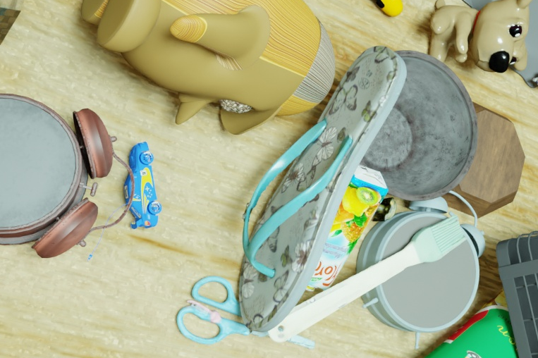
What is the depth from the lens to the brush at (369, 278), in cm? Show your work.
Edges: (268, 332), (461, 228)
Real span across the view ≈ 20.4 cm
Span in pixels = √((461 - 268)² + (332 - 228)²) = 219 px
Focal length ≈ 650 px
Distance from the camera = focal length × real span / span in pixels = 650 × 20.4 / 219 = 60.5 cm
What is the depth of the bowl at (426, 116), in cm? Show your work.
Edges: (447, 65), (404, 199)
Real span across the view ≈ 14.0 cm
Span in pixels = √((447 - 404)² + (199 - 65)²) = 141 px
Distance from the camera = focal length × real span / span in pixels = 650 × 14.0 / 141 = 64.5 cm
